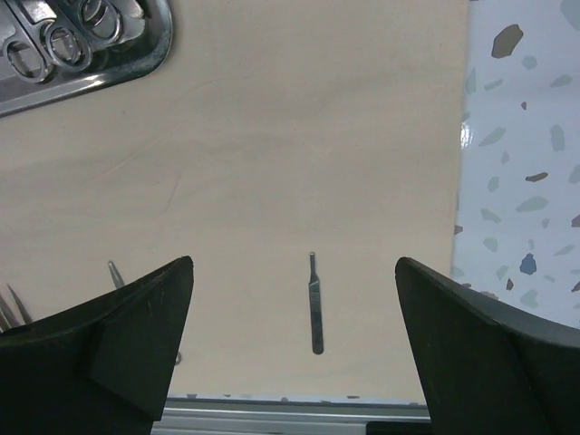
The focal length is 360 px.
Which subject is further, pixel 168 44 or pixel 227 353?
pixel 227 353

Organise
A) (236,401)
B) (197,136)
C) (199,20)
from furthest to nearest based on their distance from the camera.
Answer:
(236,401), (197,136), (199,20)

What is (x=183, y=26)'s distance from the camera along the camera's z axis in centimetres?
22.1

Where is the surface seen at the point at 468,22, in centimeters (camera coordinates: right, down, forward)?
(10.0, -11.7, 20.6)

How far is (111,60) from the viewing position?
0.762 feet

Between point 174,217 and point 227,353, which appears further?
point 227,353

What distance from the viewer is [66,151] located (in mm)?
272

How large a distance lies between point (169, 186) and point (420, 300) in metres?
0.220

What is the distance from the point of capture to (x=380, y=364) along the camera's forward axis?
1.184 ft

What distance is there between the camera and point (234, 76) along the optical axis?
23.3cm

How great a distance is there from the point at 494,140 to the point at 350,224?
0.379ft

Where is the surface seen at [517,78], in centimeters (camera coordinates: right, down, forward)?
(13.7, -9.0, 21.8)

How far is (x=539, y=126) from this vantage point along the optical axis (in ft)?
0.759

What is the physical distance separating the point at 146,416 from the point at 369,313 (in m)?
0.250

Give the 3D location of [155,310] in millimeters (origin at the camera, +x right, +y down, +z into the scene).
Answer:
(-44, 27, 110)

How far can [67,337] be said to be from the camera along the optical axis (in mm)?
70

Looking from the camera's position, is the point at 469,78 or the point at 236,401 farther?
the point at 236,401

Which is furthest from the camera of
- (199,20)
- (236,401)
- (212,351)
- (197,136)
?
(236,401)

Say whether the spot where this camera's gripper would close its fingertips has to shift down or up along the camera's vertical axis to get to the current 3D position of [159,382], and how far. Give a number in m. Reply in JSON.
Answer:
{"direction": "down", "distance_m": 0.033}

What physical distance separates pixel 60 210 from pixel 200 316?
157mm

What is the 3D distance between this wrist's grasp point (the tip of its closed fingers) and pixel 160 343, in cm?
5.9

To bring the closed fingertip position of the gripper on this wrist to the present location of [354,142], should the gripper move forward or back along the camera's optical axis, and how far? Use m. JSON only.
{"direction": "forward", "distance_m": 0.099}

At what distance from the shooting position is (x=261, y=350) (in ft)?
1.204

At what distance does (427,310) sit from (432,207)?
0.168 m

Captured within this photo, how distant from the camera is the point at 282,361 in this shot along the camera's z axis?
14.66 inches

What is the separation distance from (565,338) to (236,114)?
0.735 feet

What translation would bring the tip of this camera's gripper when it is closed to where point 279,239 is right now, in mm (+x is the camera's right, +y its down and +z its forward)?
(-13, -4, 145)
